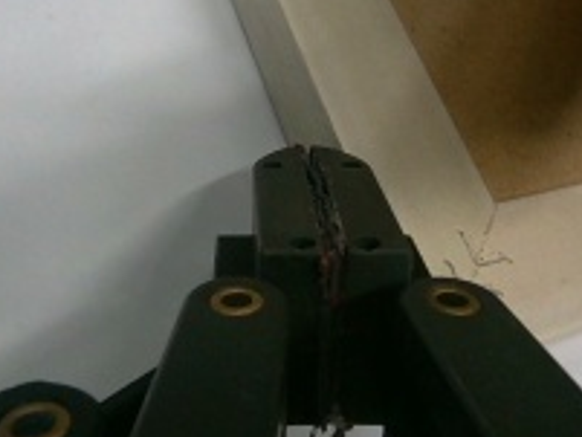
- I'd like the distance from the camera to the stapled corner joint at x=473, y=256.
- It's roughly 0.118 meters from the lens.
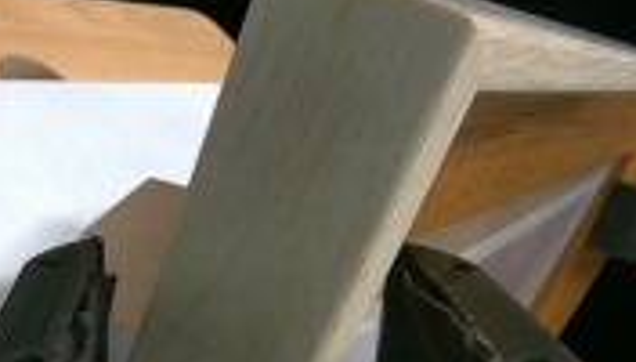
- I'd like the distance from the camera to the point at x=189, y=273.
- It's roughly 0.082 meters from the lens.
